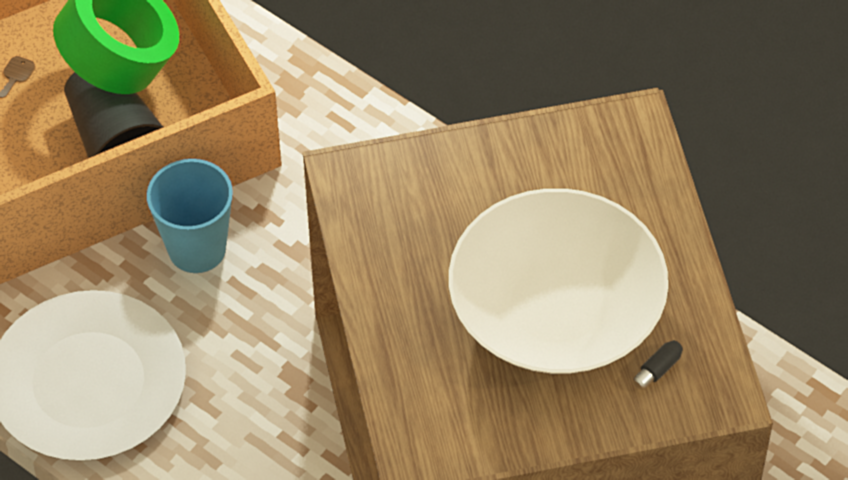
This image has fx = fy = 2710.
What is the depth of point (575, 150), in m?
2.30
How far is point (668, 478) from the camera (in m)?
2.19
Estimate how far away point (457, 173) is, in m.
2.29
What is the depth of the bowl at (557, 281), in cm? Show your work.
Physical size ≈ 17.5 cm
Edges: (449, 281), (667, 281)
Apparent size = 667 - 449 = 218 px
Depth = focal length × physical size / apparent size = 2710 × 17.5 / 218 = 217.5 cm
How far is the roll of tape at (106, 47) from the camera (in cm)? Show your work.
Physical size ≈ 11.3 cm
Edges: (56, 47), (176, 47)
Apparent size = 176 - 56 = 120 px
Depth = focal length × physical size / apparent size = 2710 × 11.3 / 120 = 255.2 cm
